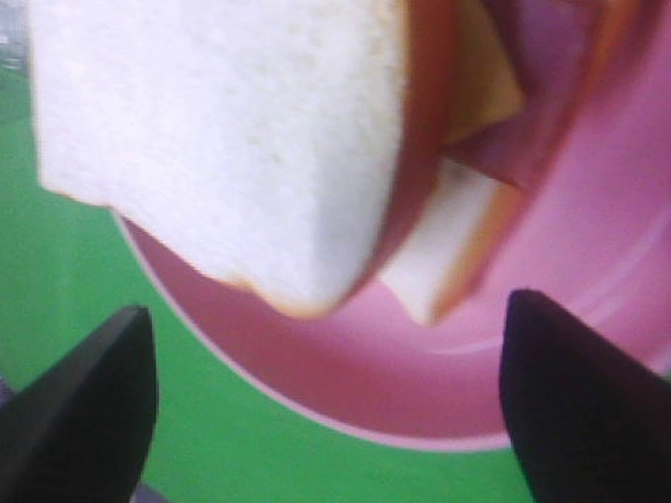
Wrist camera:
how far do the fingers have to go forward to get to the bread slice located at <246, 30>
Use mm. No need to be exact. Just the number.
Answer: 48
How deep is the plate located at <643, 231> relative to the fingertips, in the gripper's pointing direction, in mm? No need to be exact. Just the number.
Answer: 33
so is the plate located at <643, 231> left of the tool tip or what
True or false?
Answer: false
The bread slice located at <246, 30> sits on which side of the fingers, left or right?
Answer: left
